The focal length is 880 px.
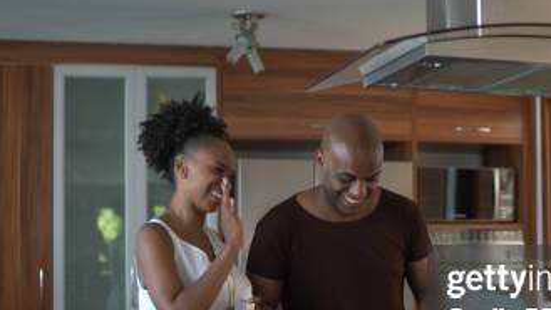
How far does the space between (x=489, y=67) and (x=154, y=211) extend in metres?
2.94

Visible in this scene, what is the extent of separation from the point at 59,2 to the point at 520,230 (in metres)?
2.87

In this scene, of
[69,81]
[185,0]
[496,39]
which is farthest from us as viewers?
[69,81]

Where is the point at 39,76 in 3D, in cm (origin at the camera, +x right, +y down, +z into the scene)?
(-124, -41, 474)

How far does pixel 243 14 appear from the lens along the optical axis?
4.20 metres

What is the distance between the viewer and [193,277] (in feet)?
6.79

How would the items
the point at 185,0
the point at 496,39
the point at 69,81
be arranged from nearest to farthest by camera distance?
the point at 496,39
the point at 185,0
the point at 69,81

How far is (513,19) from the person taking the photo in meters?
2.04

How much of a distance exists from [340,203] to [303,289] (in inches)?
9.9

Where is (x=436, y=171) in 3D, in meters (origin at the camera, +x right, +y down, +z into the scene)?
(0.93, 0.10, 5.04)

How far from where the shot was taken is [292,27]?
449 cm

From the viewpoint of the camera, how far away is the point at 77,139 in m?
4.75

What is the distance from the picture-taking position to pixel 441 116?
5081 mm

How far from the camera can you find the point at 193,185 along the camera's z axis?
2.17 meters

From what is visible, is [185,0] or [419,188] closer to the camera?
[185,0]

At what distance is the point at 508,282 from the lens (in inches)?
174

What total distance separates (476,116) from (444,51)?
3.33 meters

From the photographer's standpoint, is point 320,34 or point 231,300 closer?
point 231,300

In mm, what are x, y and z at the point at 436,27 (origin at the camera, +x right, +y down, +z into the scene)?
(402, -318, 2190)

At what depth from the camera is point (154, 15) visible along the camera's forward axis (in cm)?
429

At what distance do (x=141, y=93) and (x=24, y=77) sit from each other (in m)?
0.60

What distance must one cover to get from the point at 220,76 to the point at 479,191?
1642mm

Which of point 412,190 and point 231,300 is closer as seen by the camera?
point 231,300
